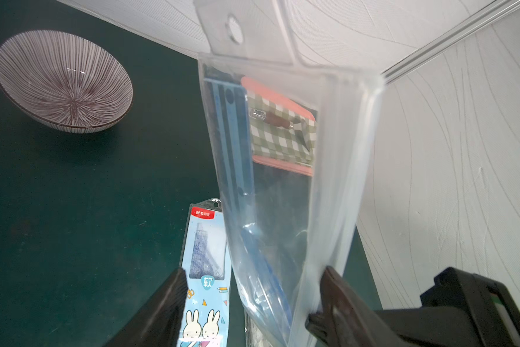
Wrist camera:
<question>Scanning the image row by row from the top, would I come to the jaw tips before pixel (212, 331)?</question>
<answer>Yes.</answer>
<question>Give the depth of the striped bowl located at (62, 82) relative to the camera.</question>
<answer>Maybe 237 millimetres.</answer>
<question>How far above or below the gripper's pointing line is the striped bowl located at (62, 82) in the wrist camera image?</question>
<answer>That's 69 millimetres up, gripper frame.</answer>
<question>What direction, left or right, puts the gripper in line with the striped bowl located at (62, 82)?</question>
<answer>Left, that's it.</answer>
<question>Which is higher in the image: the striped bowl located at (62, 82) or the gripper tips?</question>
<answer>In the image, the striped bowl located at (62, 82) appears higher than the gripper tips.</answer>
